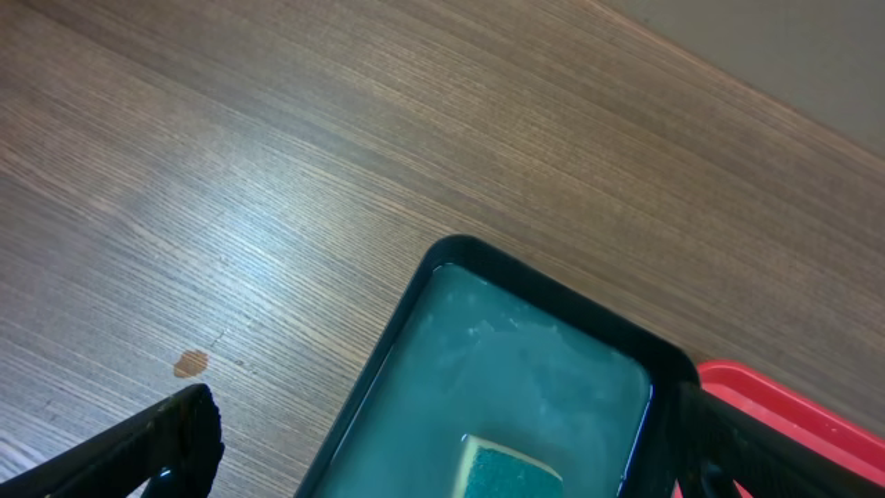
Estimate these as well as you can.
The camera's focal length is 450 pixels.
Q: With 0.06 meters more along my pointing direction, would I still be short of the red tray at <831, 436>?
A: yes
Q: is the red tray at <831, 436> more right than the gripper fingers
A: yes
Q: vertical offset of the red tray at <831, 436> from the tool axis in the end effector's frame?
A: down 0.178 meters
